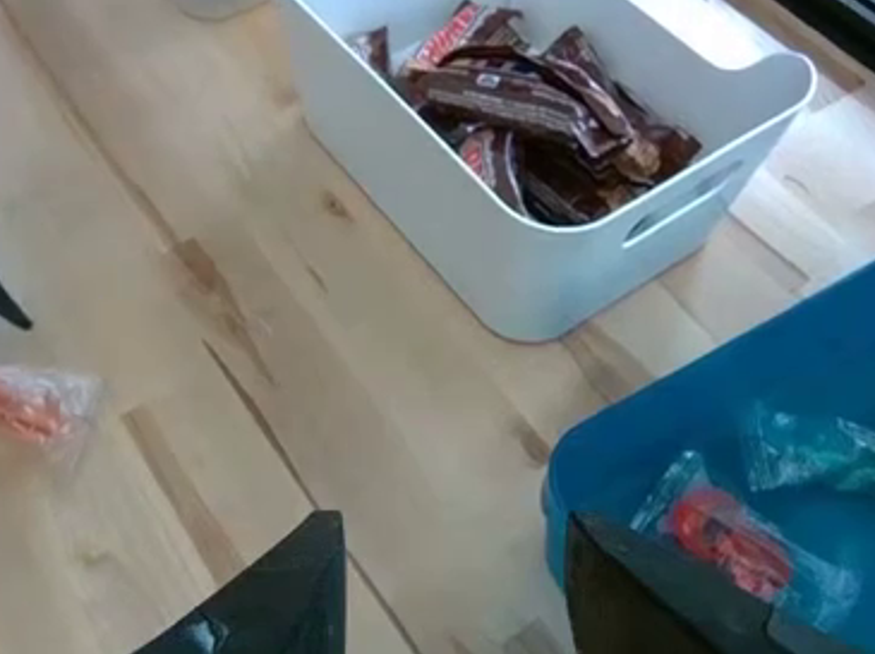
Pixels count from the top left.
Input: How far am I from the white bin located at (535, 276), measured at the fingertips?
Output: 18.2cm
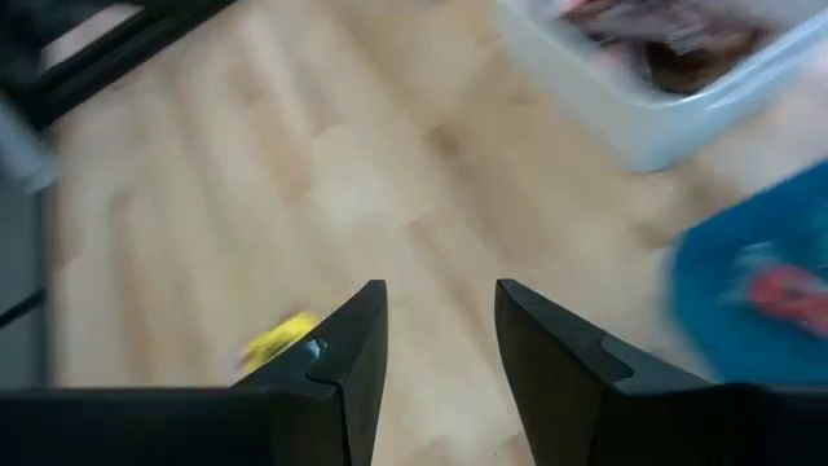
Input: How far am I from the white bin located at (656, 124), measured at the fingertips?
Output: 18.1cm
